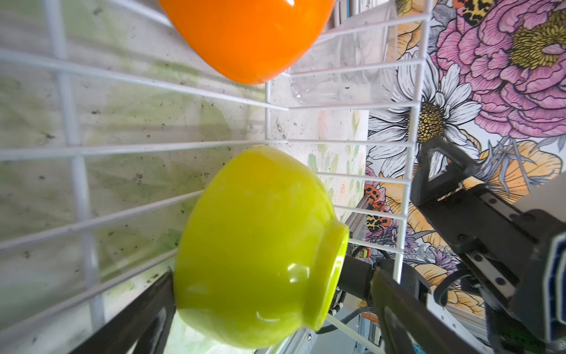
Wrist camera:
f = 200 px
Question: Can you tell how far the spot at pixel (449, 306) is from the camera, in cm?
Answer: 58.9 centimeters

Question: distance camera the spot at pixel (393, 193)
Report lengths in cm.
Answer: 61.2 centimeters

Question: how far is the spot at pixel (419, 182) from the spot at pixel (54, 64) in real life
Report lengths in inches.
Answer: 10.8 inches

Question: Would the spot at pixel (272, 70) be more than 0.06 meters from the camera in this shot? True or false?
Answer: true

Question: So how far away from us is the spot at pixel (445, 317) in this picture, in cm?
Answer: 33.7 centimeters

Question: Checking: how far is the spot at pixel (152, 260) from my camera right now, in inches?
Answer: 4.6 inches

